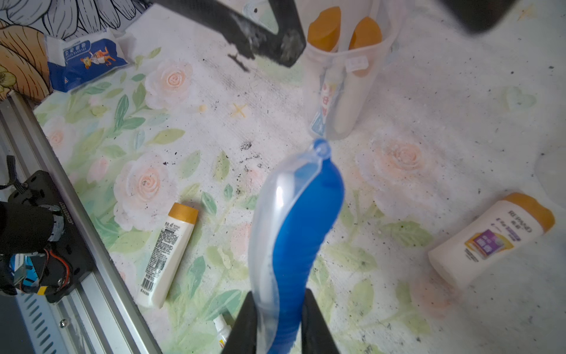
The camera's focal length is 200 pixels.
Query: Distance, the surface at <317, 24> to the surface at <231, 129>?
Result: 173mm.
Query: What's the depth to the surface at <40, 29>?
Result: 371mm.
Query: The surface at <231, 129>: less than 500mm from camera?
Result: Yes.
